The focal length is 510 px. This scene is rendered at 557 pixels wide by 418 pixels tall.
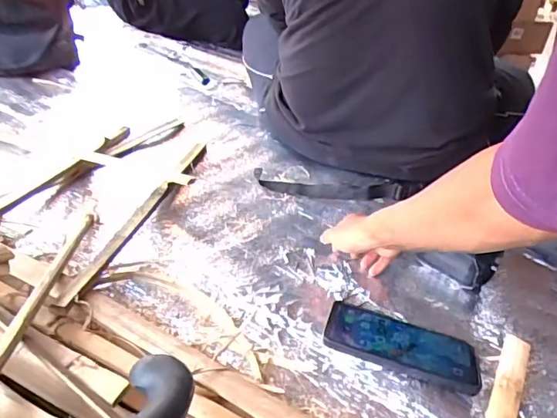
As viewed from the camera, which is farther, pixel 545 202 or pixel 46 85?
pixel 46 85

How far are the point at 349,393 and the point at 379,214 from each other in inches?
7.55

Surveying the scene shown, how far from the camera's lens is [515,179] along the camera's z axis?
26.0 centimetres

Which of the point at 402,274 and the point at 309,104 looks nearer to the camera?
the point at 402,274

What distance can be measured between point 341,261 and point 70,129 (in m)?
0.559

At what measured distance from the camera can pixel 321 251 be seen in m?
0.727

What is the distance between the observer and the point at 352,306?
619 millimetres

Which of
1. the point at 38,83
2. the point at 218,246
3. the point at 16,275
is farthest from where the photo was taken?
the point at 38,83

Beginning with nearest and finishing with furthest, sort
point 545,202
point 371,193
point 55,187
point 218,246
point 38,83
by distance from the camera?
point 545,202, point 218,246, point 55,187, point 371,193, point 38,83

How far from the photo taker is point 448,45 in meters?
0.937

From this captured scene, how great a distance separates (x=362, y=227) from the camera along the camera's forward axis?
0.589 meters

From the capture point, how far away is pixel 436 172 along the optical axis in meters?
0.923

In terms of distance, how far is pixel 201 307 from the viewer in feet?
1.984

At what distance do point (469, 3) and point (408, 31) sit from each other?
123mm

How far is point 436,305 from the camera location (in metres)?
0.661

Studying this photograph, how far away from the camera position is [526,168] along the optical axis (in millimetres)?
252

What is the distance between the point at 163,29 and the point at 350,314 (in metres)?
1.382

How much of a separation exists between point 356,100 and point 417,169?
166 mm

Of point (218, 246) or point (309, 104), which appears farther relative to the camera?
point (309, 104)

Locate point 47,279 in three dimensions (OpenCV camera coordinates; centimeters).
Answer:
(-23.4, 7.1, 51.5)

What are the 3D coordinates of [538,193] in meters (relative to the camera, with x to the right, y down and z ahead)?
(0.129, -0.008, 0.253)

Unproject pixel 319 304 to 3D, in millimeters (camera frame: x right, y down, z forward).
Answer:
(49, 116, 622)

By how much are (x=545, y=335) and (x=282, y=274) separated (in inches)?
13.22
